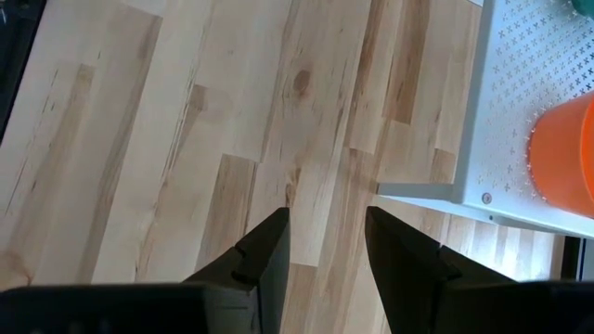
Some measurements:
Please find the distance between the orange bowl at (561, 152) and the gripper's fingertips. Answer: about 226 mm
